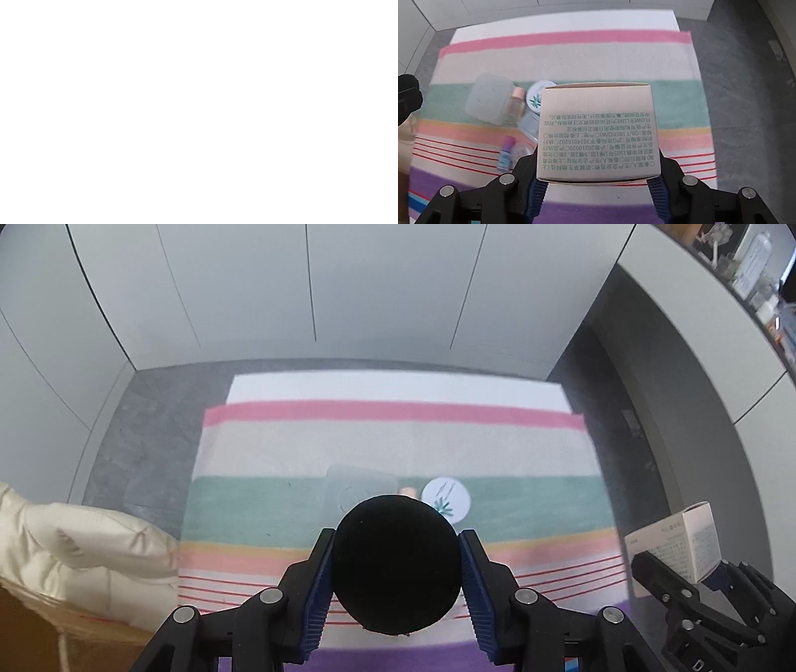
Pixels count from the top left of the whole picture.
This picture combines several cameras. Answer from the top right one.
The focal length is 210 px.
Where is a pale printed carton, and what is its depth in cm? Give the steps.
Position in the image: (598, 131)
Edges: (538, 133), (657, 132)
Apparent size = √((657 − 538)² + (133 − 132)²) = 119 px
True size ≈ 5.0 cm
Depth = focal length × true size ÷ apparent size = 210 × 5.0 ÷ 119 = 8.8 cm
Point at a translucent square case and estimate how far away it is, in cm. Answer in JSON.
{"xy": [489, 103], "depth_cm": 31.6}
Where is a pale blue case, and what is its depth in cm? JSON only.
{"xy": [530, 125], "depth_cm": 30.7}
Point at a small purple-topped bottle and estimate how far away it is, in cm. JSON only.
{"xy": [506, 151], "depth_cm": 28.6}
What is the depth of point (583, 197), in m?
0.26
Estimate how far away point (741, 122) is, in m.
0.73
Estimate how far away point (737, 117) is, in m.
0.74
